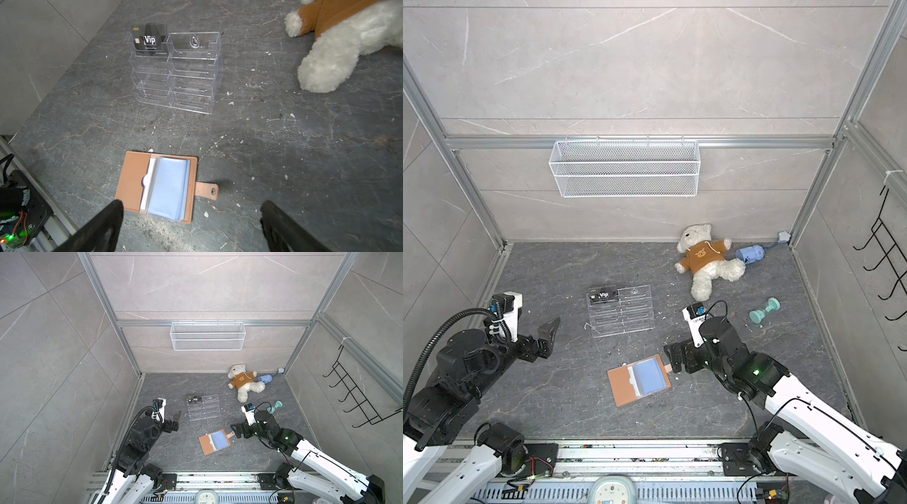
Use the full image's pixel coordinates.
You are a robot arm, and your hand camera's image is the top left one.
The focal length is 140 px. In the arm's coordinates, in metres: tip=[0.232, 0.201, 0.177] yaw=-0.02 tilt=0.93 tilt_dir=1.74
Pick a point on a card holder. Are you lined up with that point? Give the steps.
Card holder: pixel (133, 178)
Where the gripper would land, going straight down: (214, 200)
Error right in the image ≈ -0.164 m
Error up in the image ≈ 0.037 m
Image right, in the arm's axes = (cos(yaw), sin(yaw)) = (cos(-0.02), sin(-0.02)) = (1.000, -0.020)
Image up, in the arm's axes = (-sin(yaw), cos(yaw)) = (0.020, 1.000)
Move = error right × image right + error up × image up = -0.164 × (1.000, -0.020) + 0.037 × (0.020, 1.000) = (-0.163, 0.040) m
Target = tip + move = (0.232, 0.201) + (-0.163, 0.040) = (0.069, 0.241) m
Distance to move = √((-0.163)² + 0.040²) = 0.168 m
Lined up (within 0.02 m)? 0.168 ≥ 0.02, so no
